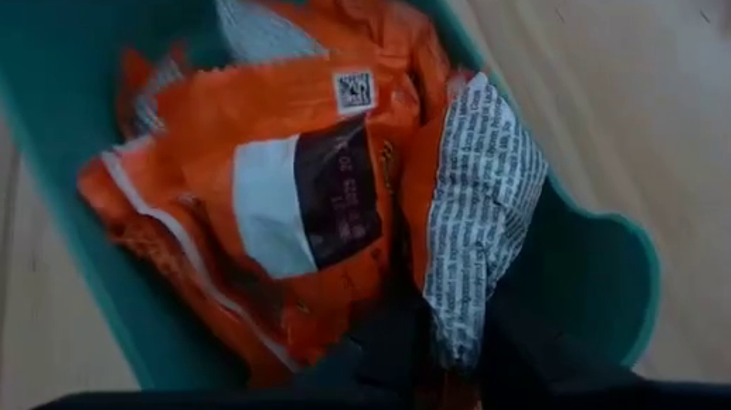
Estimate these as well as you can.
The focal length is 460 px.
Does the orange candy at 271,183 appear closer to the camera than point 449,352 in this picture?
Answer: No.
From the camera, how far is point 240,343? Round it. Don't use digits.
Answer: Five inches.
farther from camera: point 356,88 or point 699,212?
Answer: Point 699,212.
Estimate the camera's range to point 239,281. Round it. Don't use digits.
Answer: Five inches.
